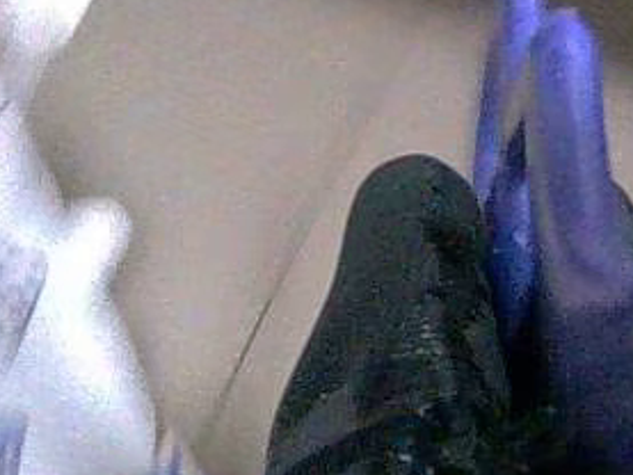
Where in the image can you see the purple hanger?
(517, 39)

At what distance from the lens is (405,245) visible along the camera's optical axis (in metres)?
0.07

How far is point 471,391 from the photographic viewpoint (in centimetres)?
6.4

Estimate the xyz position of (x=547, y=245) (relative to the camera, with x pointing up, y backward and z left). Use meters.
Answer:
(-0.001, -0.069, -0.018)

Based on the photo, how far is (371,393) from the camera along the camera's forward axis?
0.06 metres

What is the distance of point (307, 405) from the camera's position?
6.6 cm

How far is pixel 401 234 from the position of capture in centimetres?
7.5

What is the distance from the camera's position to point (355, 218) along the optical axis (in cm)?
8.1

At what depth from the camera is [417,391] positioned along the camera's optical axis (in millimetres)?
62

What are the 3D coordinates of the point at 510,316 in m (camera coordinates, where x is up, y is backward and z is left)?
(-0.007, -0.076, -0.016)

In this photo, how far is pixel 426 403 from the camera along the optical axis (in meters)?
0.06
